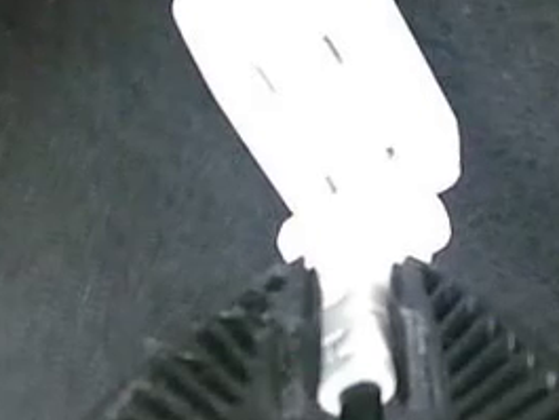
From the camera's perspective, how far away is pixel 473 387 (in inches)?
4.10

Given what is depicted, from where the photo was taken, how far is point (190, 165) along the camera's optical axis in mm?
181

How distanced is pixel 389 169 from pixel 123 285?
0.072 m

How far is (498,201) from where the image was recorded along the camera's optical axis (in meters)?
0.176

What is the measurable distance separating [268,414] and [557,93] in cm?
8.6

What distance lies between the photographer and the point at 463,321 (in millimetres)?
116

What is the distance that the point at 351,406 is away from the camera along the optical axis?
0.398 feet

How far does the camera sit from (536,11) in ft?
0.513

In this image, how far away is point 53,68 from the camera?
175 millimetres

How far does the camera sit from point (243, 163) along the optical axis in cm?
17.9

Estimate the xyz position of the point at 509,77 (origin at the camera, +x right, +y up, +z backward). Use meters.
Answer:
(0.040, 0.023, -0.163)

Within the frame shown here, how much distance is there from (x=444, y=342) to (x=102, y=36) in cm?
8.9

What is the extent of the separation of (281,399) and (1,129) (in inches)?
3.67

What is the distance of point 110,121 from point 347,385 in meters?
0.078

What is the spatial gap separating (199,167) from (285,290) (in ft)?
0.205

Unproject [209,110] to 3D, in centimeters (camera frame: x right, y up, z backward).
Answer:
(-1.2, 1.8, -17.4)

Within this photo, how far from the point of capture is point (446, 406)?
0.103m

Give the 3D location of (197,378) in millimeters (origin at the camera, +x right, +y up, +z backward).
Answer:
(-9, -18, -106)
